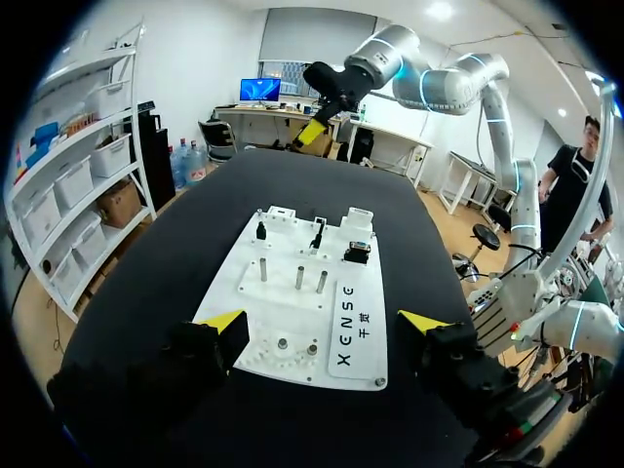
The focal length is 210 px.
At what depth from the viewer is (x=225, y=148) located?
1072 millimetres

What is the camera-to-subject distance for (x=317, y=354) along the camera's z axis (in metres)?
0.214

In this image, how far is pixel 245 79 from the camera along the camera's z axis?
2.183 metres

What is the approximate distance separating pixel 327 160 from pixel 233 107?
2345 mm

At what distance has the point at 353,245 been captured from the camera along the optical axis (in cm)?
32.2

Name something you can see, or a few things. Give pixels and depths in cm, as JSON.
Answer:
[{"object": "board", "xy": [293, 341], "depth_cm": 22.1}]

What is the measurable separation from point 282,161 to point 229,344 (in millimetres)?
713

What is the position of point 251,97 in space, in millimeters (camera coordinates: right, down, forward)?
(-1037, -2070, 2382)

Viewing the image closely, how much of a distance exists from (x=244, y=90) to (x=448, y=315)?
3340mm

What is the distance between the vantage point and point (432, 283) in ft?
1.128

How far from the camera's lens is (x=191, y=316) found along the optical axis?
219 mm

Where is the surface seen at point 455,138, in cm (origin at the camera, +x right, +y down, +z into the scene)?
(202.9, -150.6, 235.1)

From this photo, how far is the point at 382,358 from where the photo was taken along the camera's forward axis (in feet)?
0.721

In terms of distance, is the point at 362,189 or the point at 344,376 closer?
the point at 344,376

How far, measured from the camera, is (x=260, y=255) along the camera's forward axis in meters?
0.323

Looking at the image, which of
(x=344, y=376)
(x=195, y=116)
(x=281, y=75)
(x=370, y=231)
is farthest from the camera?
(x=281, y=75)

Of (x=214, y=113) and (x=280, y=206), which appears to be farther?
(x=214, y=113)

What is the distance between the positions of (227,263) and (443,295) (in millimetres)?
378
